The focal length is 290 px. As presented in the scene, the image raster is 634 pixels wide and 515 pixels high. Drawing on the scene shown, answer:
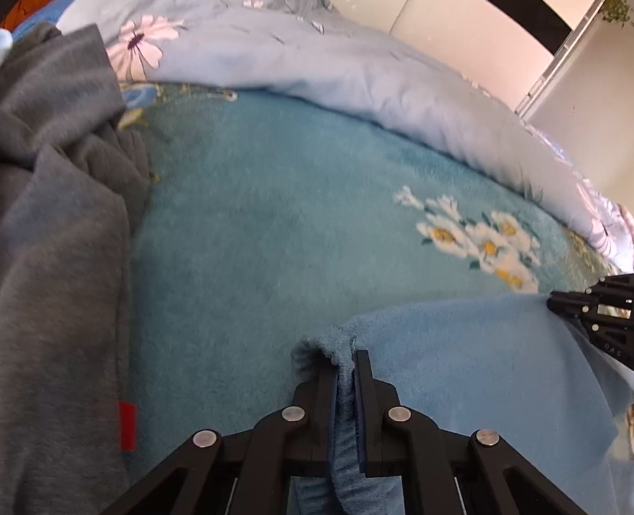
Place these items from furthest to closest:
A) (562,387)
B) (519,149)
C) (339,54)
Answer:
(519,149), (339,54), (562,387)

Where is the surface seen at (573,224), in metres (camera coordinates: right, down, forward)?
(0.509, -0.083, 0.399)

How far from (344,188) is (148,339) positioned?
0.185 meters

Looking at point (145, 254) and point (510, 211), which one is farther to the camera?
point (510, 211)

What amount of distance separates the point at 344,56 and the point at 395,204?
0.768ft

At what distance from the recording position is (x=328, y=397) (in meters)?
0.086

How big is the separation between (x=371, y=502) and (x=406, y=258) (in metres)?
0.167

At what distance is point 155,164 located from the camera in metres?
0.190

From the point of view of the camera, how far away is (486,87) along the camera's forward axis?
131.4 centimetres

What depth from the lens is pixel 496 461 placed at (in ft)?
0.156

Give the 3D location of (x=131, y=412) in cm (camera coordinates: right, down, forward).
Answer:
(-7.5, 5.8, 8.3)

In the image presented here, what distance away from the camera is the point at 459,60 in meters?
1.217

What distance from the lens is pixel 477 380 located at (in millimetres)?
159

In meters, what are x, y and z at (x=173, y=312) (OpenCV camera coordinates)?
(-0.074, 0.026, 0.131)

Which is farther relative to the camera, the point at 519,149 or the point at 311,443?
the point at 519,149

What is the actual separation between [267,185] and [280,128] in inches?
3.67

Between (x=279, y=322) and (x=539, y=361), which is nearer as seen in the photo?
(x=279, y=322)

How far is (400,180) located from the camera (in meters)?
0.276

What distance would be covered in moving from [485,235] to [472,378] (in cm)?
17.4

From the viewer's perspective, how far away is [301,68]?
0.288 metres

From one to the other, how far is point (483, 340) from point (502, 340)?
2.5cm

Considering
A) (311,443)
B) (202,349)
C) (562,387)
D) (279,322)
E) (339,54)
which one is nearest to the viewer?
(311,443)

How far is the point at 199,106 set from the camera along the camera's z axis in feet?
0.838
